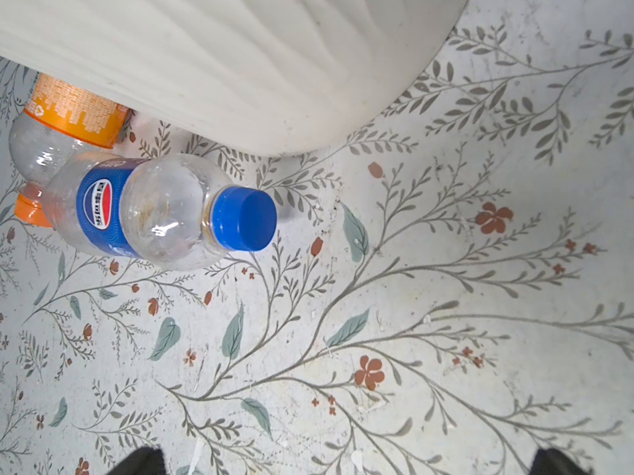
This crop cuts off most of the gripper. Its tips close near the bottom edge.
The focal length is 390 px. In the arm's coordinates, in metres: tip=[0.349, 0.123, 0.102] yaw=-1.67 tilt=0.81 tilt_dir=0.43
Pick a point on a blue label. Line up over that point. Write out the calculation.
Blue label: pixel (101, 184)
Going straight down, the gripper lands at: (439, 407)
Offset right in the image ~ -0.164 m
Offset up in the image ~ 0.107 m
Image right, in the arm's axes = (cos(yaw), sin(yaw)) = (cos(-1.67), sin(-1.67)) = (-0.099, -0.995)
Image up, in the arm's axes = (-sin(yaw), cos(yaw)) = (0.995, -0.099)
Move = offset right * image right + offset up * image up = -0.164 * (-0.099, -0.995) + 0.107 * (0.995, -0.099) = (0.123, 0.153) m
Goal = tip + move = (0.349, 0.123) + (0.123, 0.153) = (0.472, 0.276) m
Distance to move = sqrt(0.123**2 + 0.153**2) = 0.196 m
Lined up before moving (within 0.02 m)? 0.196 >= 0.02, so no
